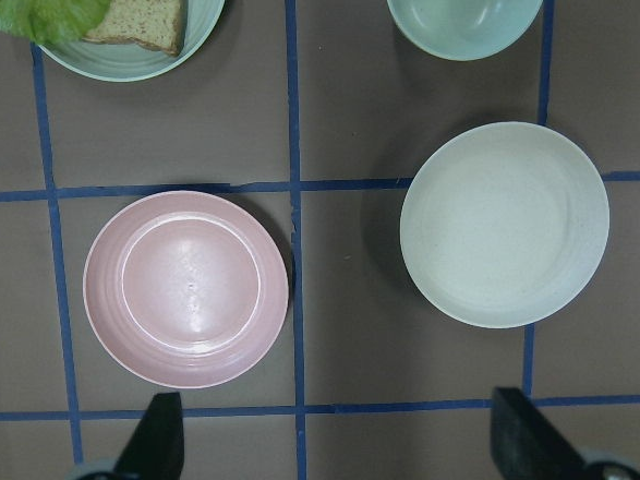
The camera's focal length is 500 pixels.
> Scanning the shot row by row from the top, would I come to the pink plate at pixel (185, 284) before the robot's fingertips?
Yes.
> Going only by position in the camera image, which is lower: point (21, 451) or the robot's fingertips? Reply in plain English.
Point (21, 451) is lower in the camera image.
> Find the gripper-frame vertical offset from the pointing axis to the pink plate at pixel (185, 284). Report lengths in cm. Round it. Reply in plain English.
The up/down offset of the pink plate at pixel (185, 284) from the tool axis, in the gripper's frame, is 5 centimetres down.
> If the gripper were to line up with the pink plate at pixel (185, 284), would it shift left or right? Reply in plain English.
The pink plate at pixel (185, 284) lies to the gripper's left.
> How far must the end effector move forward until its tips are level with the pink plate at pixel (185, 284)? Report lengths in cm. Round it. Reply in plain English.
Along the gripper's pointing direction, the pink plate at pixel (185, 284) lies ahead of the fingertips by 35 centimetres.
